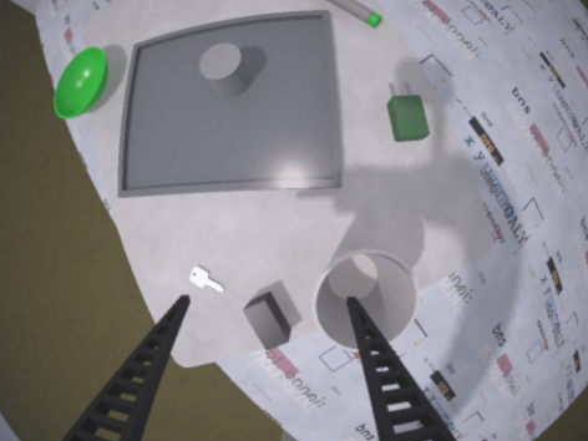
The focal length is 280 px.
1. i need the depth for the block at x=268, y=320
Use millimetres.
About 242 millimetres.
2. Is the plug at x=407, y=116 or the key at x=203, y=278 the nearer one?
Should be the plug.
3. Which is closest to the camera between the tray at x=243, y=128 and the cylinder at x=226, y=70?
Pretty sure it's the cylinder.
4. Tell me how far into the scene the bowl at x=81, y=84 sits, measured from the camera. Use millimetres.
Maybe 283 millimetres.
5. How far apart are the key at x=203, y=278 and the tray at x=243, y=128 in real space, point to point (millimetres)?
Somewhere around 161 millimetres.
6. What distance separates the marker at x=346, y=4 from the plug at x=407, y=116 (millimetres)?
It comes to 152 millimetres.
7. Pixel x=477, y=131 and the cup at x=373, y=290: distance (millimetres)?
211 millimetres
